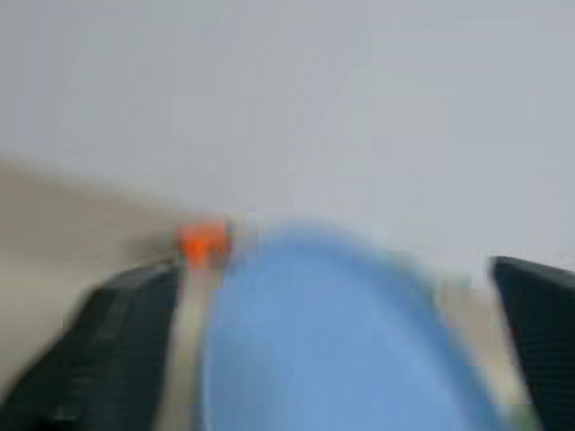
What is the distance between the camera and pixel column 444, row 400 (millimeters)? 238
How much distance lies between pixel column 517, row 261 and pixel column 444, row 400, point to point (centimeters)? 16.7
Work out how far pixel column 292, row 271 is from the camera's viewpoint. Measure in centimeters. 20.4
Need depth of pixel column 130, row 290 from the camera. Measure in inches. 3.0
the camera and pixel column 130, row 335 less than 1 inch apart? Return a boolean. false
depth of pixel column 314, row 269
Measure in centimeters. 21.5
